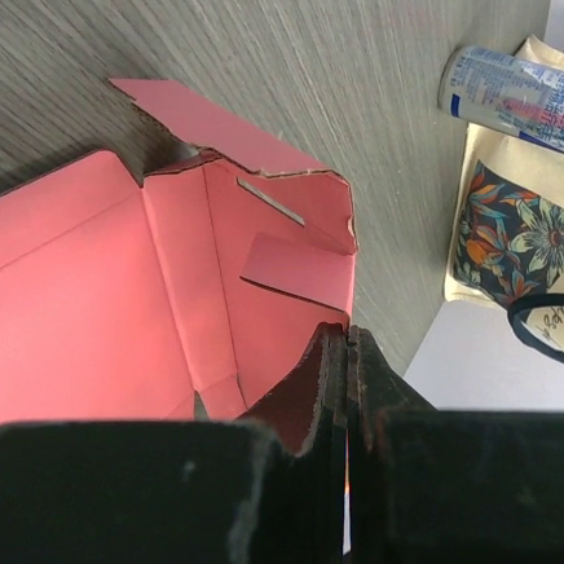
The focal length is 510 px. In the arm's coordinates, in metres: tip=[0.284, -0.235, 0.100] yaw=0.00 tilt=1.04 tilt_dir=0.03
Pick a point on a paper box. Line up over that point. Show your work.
Paper box: at (102, 296)
Going straight down, the gripper lands at: (137, 238)
Offset right in the picture: about -0.020 m
Offset up in the picture: about -0.013 m
Picture right, in the arm's axes = (cos(yaw), sin(yaw)) = (cos(0.00), sin(0.00)) = (1.000, 0.000)
Picture up, in the arm's axes = (-sin(yaw), cos(yaw)) = (0.000, 1.000)
Move = offset right * picture right + offset up * picture up = -0.020 * (1.000, 0.000) + (-0.013) * (0.000, 1.000) = (-0.020, -0.013) m
New position = tip + move = (0.284, -0.235) + (-0.020, -0.013) = (0.264, -0.248) m
Distance to move = sqrt((-0.020)^2 + (-0.013)^2) = 0.024 m
Already lined up (within 0.02 m)? 0.024 >= 0.02, so no
